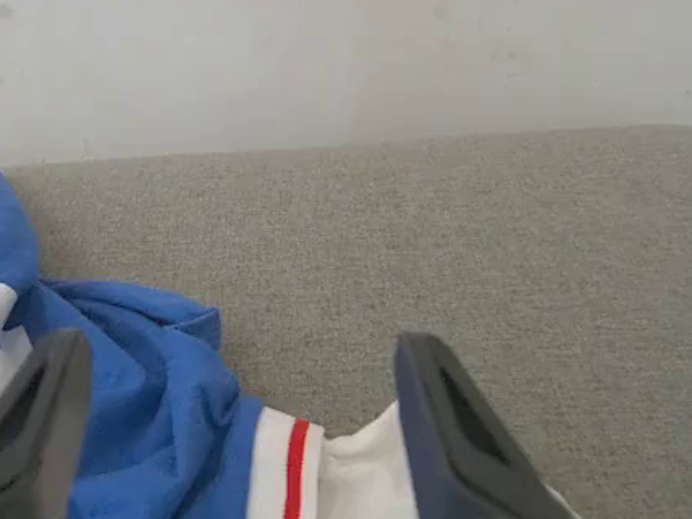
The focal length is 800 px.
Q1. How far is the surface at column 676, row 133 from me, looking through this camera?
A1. ~45.9 centimetres

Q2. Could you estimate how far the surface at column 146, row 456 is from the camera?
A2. ~24.1 centimetres

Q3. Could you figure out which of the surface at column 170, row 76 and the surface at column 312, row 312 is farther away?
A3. The surface at column 170, row 76

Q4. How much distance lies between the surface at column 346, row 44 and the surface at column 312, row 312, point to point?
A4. ~25.2 centimetres

